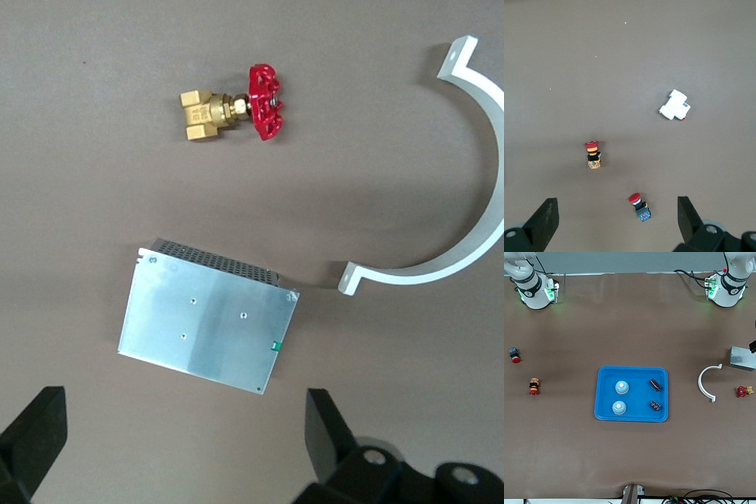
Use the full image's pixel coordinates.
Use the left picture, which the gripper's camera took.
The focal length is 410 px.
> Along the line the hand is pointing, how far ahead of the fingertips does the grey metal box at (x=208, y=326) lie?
167 mm
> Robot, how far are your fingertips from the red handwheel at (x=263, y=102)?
204 mm
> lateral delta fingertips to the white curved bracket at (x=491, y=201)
right by 229 mm
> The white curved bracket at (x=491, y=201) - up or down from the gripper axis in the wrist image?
up
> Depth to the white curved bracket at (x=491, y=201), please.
315 mm
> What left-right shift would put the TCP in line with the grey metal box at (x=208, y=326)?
right by 8 mm
